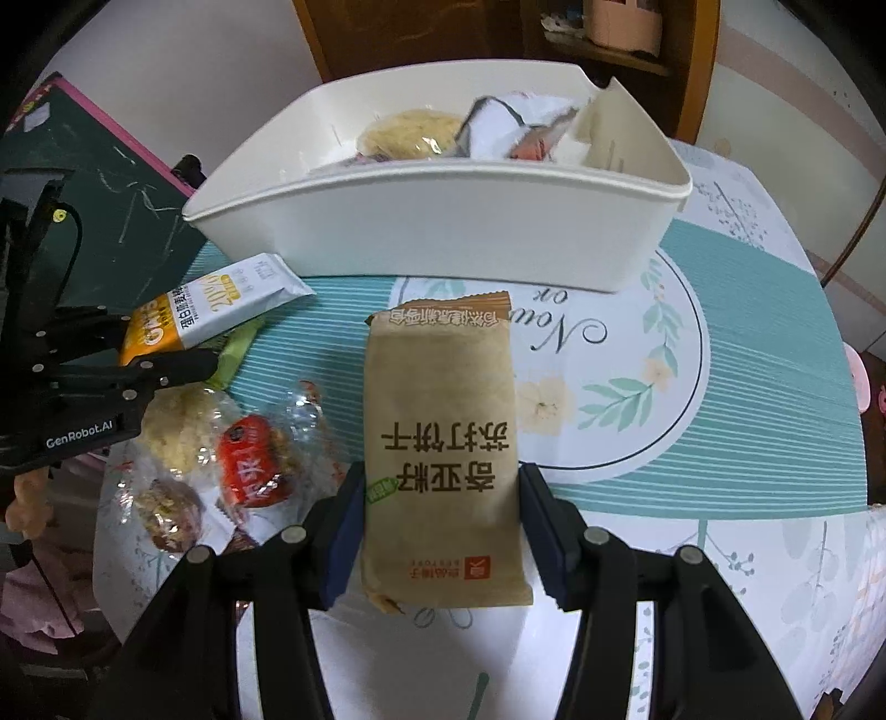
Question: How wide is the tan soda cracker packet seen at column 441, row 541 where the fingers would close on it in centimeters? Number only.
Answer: 5.3

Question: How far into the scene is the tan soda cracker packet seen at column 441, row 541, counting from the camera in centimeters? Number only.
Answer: 10.4

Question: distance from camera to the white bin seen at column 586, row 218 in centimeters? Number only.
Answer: 13.4

